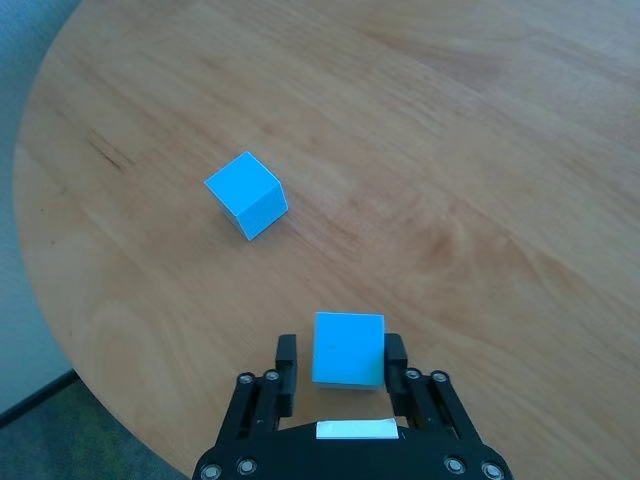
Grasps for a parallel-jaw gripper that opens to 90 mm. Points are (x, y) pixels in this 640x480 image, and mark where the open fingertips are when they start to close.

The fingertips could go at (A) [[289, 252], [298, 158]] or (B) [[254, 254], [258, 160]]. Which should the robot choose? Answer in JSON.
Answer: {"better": "B", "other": "slips"}

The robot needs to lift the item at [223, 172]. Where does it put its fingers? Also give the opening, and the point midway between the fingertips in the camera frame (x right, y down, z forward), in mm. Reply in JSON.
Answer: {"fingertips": [[215, 232], [286, 177]], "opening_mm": 53, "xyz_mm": [-37, -23, 229]}

